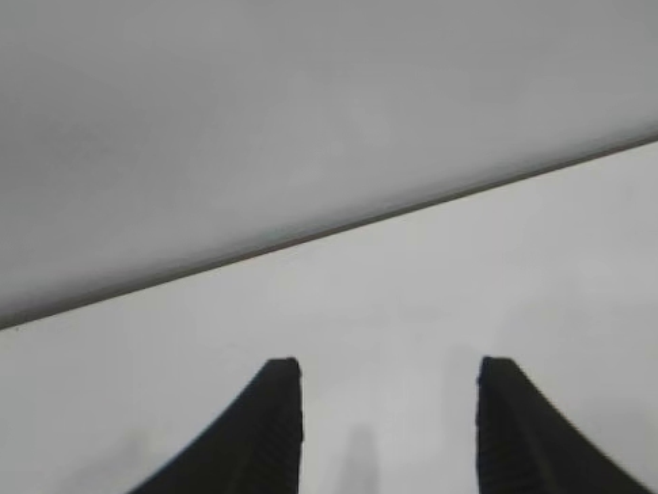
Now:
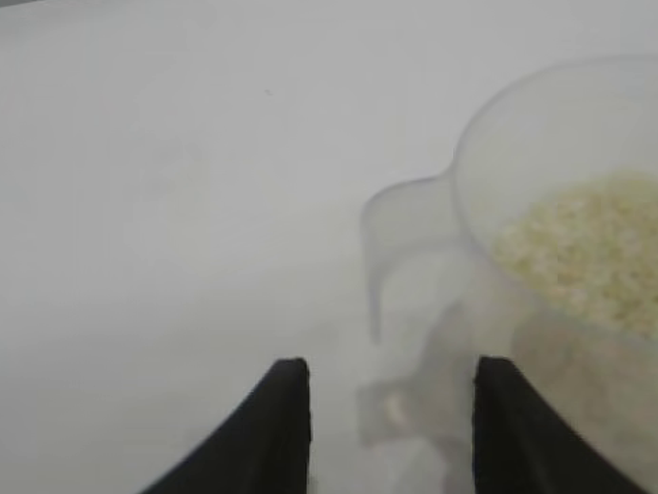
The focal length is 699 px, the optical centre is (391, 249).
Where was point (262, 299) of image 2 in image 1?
out of view
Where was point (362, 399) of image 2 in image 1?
out of view
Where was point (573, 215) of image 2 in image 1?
out of view
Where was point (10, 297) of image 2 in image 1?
out of view
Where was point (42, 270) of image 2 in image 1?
out of view
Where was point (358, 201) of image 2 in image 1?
out of view
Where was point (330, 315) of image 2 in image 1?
out of view
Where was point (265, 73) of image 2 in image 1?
out of view
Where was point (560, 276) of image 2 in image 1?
out of view
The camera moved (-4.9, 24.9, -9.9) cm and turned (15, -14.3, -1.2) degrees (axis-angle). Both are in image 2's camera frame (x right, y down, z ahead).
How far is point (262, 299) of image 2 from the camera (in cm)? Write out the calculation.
In image 1: out of view, so can't triangulate
Depth ≈ 21.9 cm
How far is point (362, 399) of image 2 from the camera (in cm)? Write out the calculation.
In image 1: out of view, so can't triangulate
Depth ≈ 19.3 cm
